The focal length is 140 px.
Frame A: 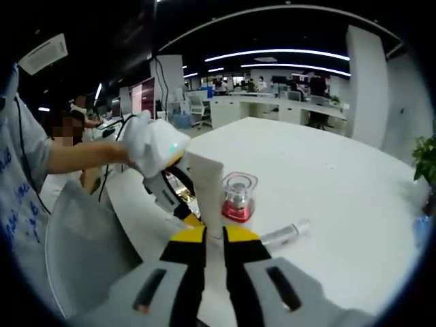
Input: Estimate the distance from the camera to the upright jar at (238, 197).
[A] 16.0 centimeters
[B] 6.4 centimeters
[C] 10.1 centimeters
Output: A
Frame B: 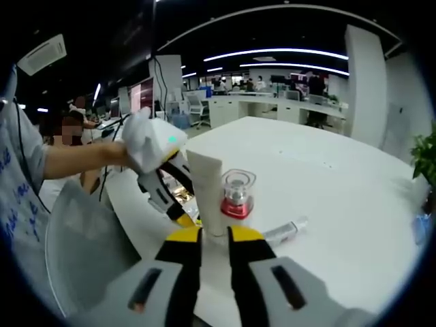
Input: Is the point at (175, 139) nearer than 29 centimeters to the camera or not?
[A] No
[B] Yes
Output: B
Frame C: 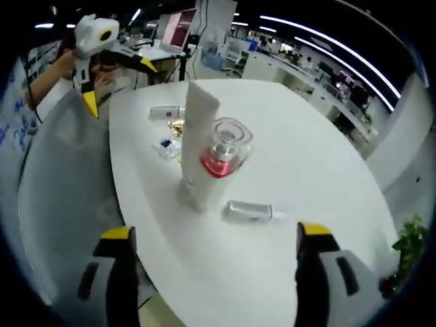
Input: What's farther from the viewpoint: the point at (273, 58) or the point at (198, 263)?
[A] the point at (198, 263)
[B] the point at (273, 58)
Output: B
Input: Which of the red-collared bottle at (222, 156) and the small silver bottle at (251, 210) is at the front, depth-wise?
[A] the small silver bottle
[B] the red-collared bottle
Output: B
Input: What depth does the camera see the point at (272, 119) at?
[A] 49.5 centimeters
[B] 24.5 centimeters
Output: A
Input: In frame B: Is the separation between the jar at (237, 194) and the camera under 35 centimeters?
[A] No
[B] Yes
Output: B
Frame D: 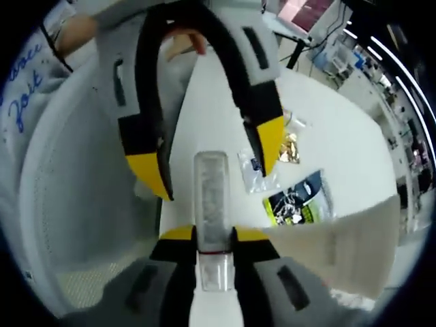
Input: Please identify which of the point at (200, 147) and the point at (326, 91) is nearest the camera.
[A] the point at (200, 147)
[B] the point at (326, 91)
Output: A
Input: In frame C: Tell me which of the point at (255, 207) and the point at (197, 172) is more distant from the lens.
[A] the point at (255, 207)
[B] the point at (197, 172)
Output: A
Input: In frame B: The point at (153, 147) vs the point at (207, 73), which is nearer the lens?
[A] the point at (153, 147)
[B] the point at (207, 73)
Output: A
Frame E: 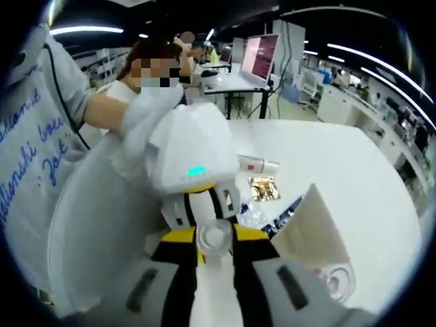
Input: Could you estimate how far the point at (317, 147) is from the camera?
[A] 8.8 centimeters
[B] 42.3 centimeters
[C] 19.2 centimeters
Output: B
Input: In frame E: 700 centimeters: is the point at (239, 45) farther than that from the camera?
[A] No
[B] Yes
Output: A
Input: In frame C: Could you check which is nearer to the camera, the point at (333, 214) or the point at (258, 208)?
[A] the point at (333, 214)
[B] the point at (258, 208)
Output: B
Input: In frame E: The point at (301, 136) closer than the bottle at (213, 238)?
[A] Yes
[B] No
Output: B
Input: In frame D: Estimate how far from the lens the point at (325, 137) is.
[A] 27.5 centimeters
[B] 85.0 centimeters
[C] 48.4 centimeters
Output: A
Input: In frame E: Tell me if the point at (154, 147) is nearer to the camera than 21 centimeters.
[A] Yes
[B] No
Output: A
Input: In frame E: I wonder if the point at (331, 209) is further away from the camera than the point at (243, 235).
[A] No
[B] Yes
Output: B
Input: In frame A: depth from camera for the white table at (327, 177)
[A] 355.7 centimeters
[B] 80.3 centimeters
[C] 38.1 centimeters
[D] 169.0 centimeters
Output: C
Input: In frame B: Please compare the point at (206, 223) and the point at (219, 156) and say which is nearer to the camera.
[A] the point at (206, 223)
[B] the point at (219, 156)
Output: A
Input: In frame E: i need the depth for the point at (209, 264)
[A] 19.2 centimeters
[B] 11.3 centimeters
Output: A
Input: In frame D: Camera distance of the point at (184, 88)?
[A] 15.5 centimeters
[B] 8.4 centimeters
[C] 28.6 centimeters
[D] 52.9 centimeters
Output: C
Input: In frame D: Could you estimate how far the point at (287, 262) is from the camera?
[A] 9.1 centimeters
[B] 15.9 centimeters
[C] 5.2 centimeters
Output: C
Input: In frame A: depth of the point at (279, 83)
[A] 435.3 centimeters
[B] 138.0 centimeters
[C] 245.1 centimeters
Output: A
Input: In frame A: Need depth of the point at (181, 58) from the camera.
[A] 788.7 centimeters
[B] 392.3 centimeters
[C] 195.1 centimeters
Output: B
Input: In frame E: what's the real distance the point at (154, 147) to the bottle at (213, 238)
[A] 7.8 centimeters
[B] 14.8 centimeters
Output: A
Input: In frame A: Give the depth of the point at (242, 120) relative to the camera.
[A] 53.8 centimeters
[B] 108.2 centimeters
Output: B
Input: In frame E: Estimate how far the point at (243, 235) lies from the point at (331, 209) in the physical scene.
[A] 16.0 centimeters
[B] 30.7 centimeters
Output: B
